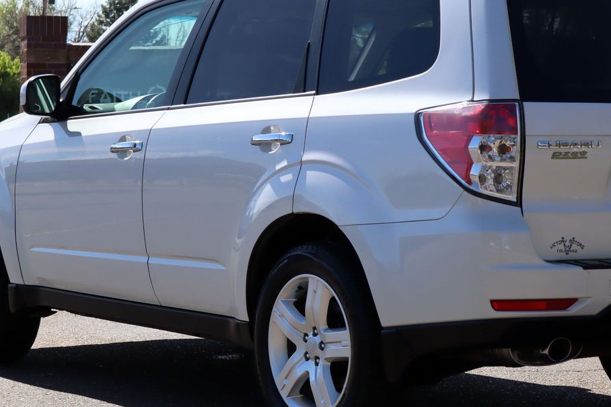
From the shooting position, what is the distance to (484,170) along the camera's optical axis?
437 cm

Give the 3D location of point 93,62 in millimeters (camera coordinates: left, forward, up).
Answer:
(1106, 6626, 737)

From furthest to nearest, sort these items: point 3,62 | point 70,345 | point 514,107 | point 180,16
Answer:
point 3,62 > point 70,345 > point 180,16 > point 514,107

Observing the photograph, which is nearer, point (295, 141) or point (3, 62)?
point (295, 141)

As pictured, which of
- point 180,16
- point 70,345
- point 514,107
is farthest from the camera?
point 70,345

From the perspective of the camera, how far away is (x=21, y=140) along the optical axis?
6.74 metres

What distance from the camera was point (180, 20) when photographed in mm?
6187

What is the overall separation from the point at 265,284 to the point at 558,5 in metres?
1.64

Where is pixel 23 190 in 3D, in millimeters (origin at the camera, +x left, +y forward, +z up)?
(1462, 6605, 67)

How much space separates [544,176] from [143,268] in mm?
2178

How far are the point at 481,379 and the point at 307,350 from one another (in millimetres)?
1875

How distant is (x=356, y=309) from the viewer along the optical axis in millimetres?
4727

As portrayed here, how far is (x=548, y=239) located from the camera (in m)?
4.39

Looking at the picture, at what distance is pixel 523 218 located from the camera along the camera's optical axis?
4361 mm

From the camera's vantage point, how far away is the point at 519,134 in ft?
14.4

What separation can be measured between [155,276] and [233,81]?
0.96 m

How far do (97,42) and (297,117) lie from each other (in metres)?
1.99

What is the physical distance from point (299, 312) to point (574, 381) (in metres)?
2.13

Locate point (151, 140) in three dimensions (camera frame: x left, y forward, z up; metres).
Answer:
(0.71, 5.83, 0.29)

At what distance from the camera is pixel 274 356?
519 centimetres

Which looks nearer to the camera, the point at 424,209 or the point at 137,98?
the point at 424,209

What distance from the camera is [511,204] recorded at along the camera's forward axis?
4.36 metres

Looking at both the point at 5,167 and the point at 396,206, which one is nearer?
the point at 396,206
